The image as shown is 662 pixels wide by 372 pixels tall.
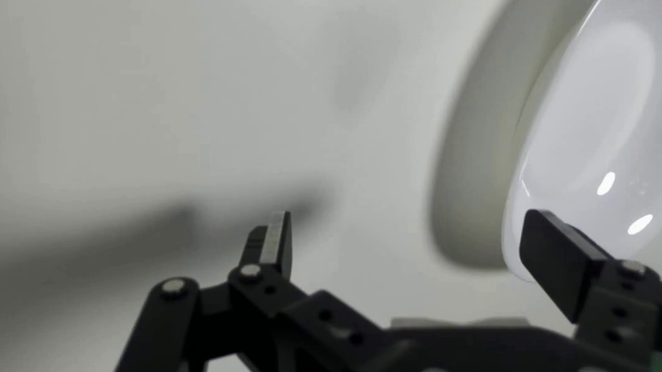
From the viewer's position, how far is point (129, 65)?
144 mm

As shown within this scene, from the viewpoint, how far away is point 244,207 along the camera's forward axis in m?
0.19

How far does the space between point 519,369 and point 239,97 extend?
0.13 meters

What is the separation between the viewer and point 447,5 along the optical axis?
7.55 inches

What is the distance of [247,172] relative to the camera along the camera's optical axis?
18.2 centimetres

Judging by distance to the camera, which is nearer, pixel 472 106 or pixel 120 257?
pixel 120 257

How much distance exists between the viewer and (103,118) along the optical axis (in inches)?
5.79

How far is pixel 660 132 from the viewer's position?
0.29 m

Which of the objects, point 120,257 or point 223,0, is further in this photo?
point 120,257

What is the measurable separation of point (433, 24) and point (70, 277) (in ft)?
0.62

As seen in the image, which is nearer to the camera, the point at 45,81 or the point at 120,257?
the point at 45,81

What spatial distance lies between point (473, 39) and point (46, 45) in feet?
0.59

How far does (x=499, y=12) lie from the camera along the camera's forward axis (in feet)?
0.68

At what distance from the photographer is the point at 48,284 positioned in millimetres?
163

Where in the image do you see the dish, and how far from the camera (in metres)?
(600, 103), 0.263 metres

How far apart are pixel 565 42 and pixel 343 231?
0.15 m

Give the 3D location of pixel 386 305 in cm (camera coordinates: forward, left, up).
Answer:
(26.7, -3.5, -7.5)

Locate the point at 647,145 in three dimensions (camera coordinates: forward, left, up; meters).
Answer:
(0.294, -0.217, 0.028)
